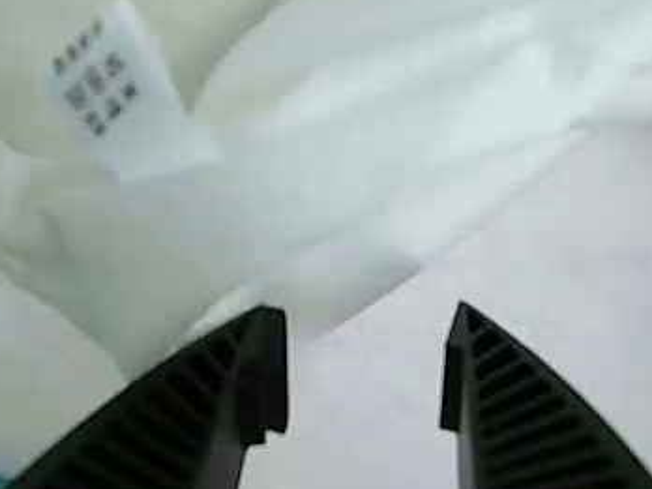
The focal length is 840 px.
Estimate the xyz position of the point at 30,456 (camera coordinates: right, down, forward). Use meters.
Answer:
(-0.062, 0.044, 0.179)

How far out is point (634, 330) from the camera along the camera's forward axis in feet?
0.589

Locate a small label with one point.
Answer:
(115, 94)

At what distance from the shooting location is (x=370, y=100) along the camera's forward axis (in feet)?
0.441

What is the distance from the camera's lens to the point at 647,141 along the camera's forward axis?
0.149 metres

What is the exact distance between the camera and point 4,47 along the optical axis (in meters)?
0.124

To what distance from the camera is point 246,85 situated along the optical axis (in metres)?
0.134

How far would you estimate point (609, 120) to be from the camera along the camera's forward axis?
14.2 cm

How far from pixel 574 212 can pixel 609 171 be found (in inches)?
0.40

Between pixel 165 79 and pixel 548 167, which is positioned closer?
pixel 165 79

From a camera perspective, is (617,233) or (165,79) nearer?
(165,79)

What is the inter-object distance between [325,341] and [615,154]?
66mm

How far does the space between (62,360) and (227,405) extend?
57mm

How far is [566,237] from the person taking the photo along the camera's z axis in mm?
161

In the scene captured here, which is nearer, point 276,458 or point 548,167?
point 548,167

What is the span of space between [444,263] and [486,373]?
4.2cm

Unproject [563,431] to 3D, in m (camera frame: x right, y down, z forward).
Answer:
(0.030, 0.023, 0.107)

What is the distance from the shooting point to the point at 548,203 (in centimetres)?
15.5
